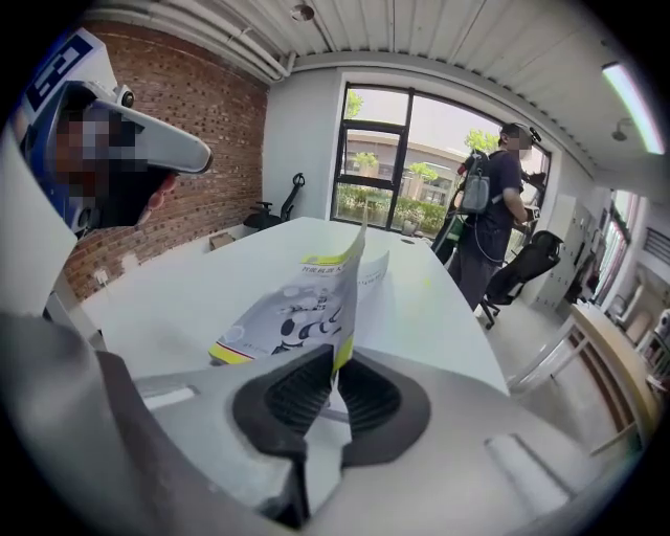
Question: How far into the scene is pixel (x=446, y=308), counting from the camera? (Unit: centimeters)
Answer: Its depth is about 25.3 centimeters.

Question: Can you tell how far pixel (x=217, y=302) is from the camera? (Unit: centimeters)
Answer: Somewhere near 19.8 centimeters.

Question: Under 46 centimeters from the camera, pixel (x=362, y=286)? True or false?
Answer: true

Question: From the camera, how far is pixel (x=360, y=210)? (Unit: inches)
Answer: Depth: 96.2 inches.

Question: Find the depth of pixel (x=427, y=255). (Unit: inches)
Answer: Roughly 19.2 inches from the viewpoint.

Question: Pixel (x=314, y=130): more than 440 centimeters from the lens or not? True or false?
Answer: false

